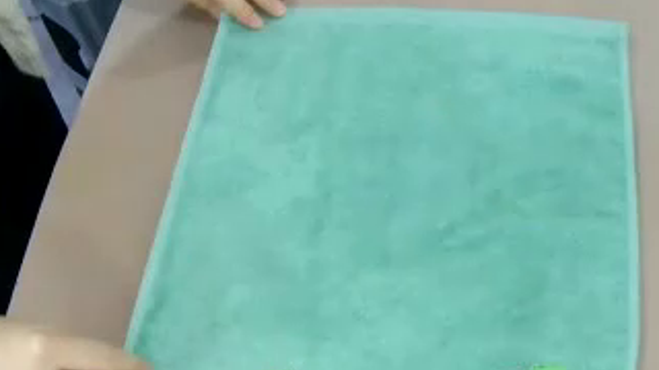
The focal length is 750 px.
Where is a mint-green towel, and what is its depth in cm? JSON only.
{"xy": [400, 220], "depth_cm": 50.6}
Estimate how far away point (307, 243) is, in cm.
50.5
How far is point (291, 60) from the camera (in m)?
0.58
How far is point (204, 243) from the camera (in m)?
0.52
